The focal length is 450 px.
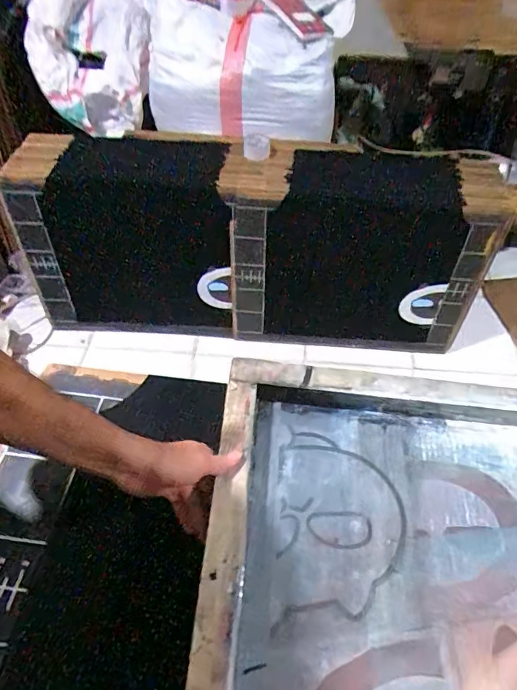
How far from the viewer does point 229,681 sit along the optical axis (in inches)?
15.89

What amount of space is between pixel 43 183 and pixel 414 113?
61.04 inches

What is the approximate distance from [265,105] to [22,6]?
2.965 feet

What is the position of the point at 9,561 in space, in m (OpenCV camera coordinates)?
(-0.290, 0.253, 0.530)

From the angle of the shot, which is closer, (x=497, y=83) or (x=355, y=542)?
(x=355, y=542)

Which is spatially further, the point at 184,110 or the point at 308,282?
the point at 308,282

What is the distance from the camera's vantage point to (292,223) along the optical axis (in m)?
1.471

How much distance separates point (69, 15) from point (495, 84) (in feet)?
4.817

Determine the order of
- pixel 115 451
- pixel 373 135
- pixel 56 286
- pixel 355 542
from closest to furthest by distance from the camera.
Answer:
pixel 115 451 < pixel 355 542 < pixel 56 286 < pixel 373 135

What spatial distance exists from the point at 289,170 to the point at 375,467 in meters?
1.042

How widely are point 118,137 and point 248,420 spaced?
1378 mm

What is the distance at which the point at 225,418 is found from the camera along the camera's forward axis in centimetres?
56.1

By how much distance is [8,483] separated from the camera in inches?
22.74

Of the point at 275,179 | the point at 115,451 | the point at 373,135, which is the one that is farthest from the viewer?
the point at 373,135

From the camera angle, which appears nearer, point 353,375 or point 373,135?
point 353,375

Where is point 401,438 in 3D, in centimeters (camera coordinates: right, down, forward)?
(19.1, 12.5, 59.4)

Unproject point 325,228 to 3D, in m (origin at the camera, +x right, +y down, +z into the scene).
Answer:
(0.232, -0.398, 1.524)

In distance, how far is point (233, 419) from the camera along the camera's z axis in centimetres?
56.1

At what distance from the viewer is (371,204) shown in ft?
4.702

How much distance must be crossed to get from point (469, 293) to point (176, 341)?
1.050 meters

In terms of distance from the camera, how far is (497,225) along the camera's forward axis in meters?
1.294

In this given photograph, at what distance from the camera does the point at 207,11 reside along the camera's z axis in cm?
128.7

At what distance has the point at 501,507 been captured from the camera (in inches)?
21.73
